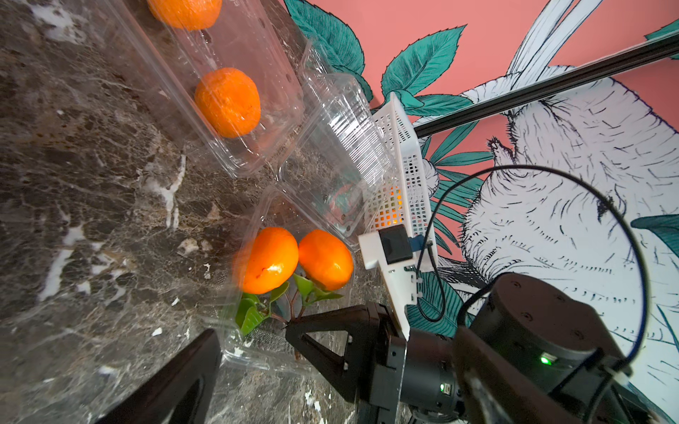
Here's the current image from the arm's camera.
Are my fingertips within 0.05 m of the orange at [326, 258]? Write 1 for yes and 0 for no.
0

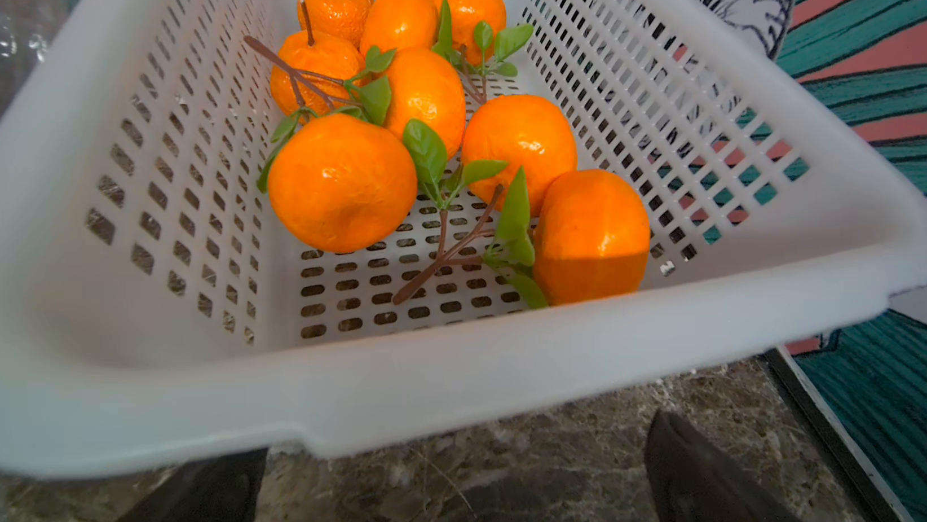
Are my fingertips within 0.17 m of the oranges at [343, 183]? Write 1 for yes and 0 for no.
1

